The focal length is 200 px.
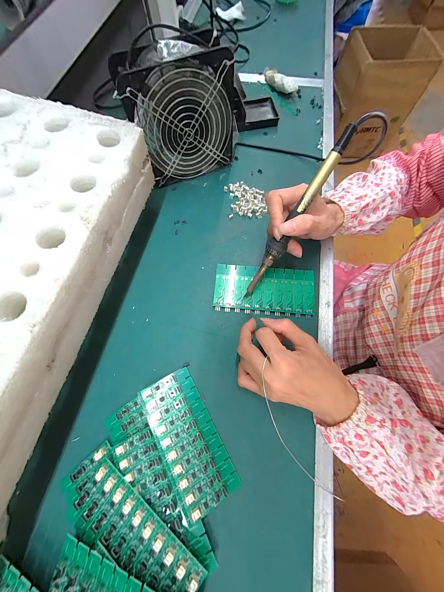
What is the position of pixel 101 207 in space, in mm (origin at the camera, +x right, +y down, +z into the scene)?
(-124, -90, 203)

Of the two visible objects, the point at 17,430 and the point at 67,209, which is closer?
the point at 17,430

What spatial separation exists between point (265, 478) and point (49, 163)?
0.413 meters

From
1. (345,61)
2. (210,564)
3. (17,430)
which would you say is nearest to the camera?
(17,430)

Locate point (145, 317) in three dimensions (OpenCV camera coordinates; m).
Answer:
(-0.109, 0.031, 0.282)

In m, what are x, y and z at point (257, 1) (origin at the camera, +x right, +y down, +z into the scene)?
(0.107, -0.891, 0.600)

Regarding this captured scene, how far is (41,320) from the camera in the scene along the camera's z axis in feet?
0.533

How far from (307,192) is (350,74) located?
1714 mm

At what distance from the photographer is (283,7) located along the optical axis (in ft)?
1.937

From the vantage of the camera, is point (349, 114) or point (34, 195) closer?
point (34, 195)

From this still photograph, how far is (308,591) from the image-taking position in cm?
18.9

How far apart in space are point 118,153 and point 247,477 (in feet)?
1.290

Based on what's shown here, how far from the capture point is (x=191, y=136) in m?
0.303

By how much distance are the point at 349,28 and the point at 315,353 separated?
219.4cm

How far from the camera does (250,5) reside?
23.14 inches

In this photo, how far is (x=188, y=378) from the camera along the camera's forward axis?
252 millimetres

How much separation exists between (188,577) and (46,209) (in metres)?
0.367

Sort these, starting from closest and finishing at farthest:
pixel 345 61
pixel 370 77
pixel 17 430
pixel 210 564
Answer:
pixel 17 430 → pixel 210 564 → pixel 370 77 → pixel 345 61

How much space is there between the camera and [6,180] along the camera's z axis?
202 millimetres

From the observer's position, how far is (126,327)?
0.911ft

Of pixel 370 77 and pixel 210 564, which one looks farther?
pixel 370 77

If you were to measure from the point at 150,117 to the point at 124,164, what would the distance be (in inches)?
3.63

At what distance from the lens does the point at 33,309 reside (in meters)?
0.164
